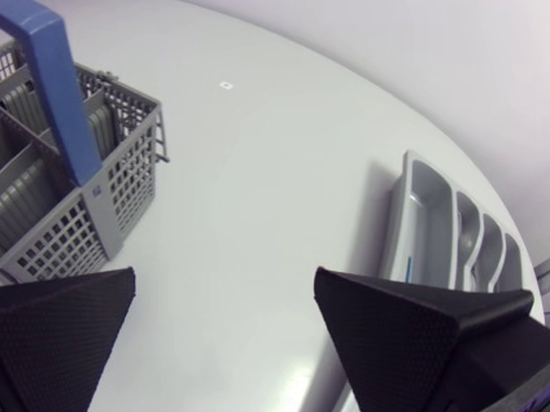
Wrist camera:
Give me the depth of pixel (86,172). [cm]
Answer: 13.0 cm.
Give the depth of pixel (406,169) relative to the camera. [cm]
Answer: 33.8 cm.
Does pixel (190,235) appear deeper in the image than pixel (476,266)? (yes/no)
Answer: No.
